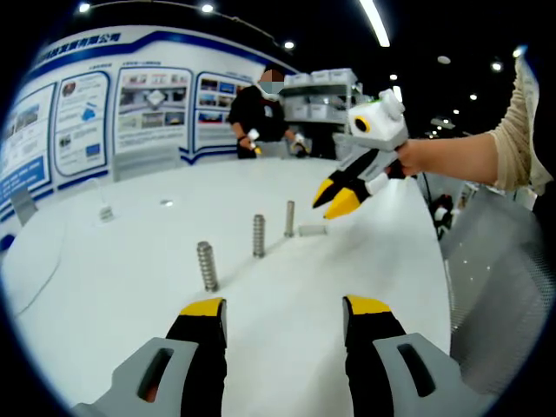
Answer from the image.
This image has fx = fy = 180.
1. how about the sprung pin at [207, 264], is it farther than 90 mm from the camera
yes
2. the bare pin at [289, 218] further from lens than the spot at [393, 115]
yes
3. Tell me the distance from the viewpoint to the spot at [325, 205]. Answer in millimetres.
447 mm
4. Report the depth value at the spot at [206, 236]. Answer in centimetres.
28.0 cm
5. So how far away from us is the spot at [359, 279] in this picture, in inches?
8.0 in
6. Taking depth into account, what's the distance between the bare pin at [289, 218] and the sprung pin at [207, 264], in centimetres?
15.4 cm
